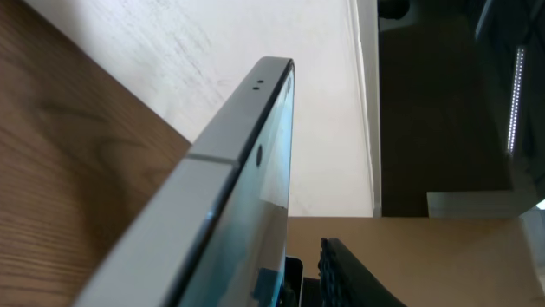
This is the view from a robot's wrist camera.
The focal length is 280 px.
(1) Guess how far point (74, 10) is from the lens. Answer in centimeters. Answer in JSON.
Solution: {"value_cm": 32.7}
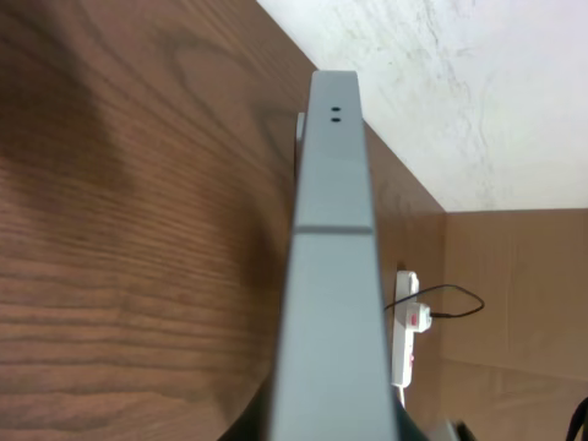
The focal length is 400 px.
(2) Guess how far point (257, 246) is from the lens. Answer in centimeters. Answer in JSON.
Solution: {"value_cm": 37.6}
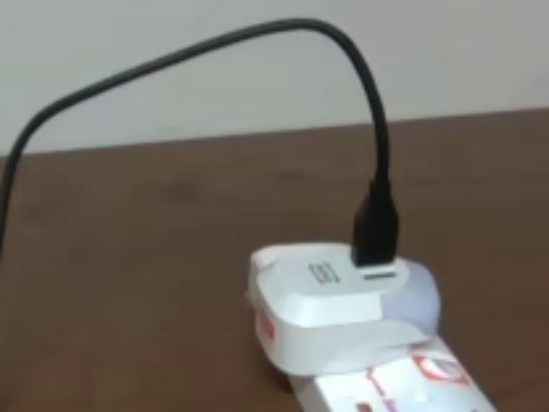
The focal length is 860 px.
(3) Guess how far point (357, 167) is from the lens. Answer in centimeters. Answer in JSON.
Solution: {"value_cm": 57.8}
